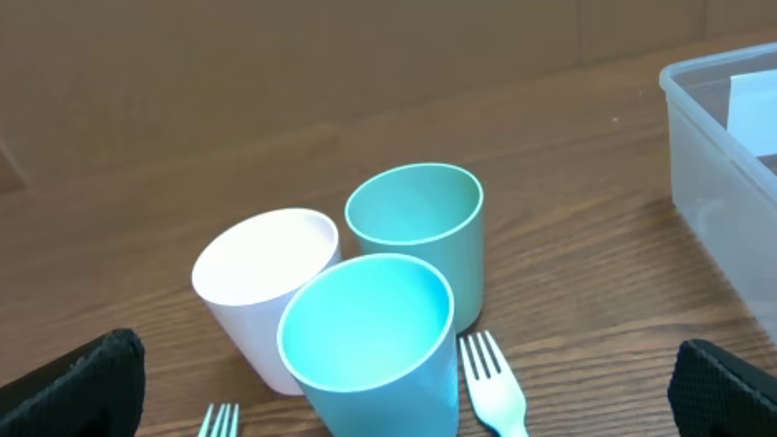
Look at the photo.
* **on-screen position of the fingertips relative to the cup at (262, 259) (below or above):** below
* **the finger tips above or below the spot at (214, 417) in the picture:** above
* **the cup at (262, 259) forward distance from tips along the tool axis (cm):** 17.7
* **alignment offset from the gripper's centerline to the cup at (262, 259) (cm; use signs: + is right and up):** -8.4, -10.7
